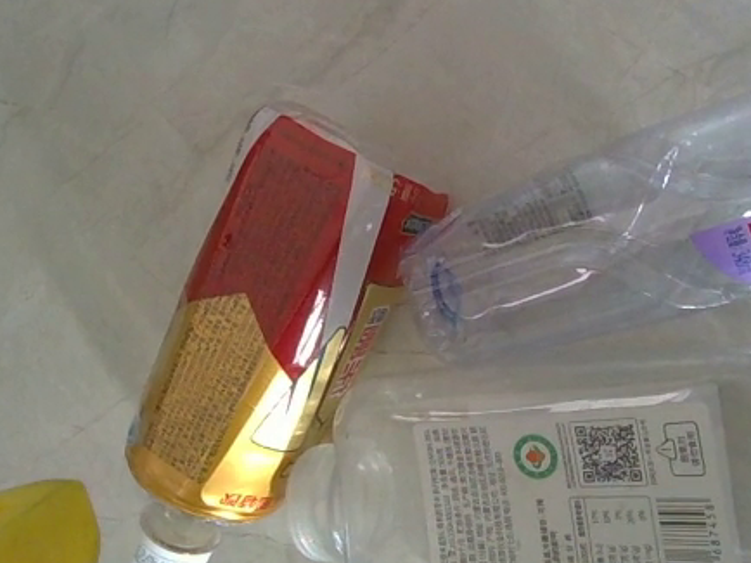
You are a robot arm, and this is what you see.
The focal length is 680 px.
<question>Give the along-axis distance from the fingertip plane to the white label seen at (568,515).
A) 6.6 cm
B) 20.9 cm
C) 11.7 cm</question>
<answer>A)</answer>
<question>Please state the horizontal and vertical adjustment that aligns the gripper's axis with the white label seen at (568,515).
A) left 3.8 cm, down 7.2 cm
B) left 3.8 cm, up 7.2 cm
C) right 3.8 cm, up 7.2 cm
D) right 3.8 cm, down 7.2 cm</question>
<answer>D)</answer>
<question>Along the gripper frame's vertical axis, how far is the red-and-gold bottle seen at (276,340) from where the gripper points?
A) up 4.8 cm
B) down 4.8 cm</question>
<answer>B)</answer>
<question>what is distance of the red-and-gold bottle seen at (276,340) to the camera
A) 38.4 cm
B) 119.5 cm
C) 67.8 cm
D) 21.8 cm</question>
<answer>D)</answer>
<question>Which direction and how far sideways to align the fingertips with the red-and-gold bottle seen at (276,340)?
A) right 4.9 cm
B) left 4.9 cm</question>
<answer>B)</answer>
